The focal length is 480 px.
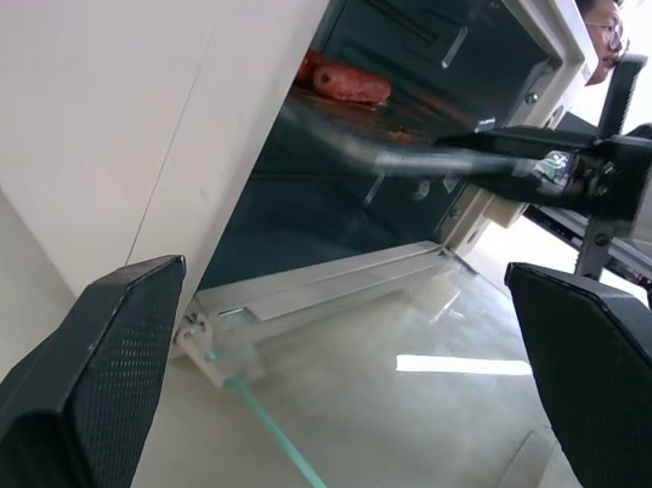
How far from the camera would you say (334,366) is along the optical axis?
0.887 ft

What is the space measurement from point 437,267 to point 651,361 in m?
0.24

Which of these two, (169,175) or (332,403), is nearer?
(169,175)

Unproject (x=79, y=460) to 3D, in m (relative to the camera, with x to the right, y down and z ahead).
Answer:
(-0.031, 0.027, 0.059)

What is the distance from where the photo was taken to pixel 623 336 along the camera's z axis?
0.226ft

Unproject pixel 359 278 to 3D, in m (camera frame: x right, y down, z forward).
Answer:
(0.016, 0.017, 0.229)

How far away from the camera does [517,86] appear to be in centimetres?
29.3

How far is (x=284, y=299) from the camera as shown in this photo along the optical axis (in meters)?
0.18

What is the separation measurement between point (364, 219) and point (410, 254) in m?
0.10

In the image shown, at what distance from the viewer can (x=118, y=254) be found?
154 millimetres

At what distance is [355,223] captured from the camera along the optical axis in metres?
0.38

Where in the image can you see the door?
[434, 352]

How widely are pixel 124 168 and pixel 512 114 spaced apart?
0.24 meters

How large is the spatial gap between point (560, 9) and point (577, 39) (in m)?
0.02

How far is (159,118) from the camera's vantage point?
133mm

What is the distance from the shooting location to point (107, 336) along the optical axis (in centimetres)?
6.5

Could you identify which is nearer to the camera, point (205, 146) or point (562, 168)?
point (205, 146)
